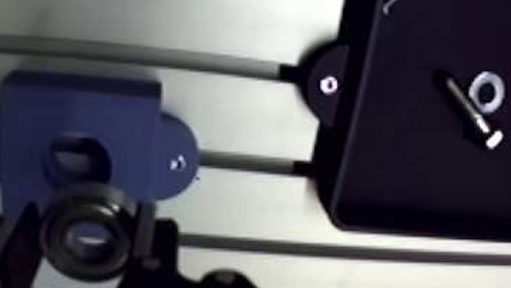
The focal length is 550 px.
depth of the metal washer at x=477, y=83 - 25.8 centimetres
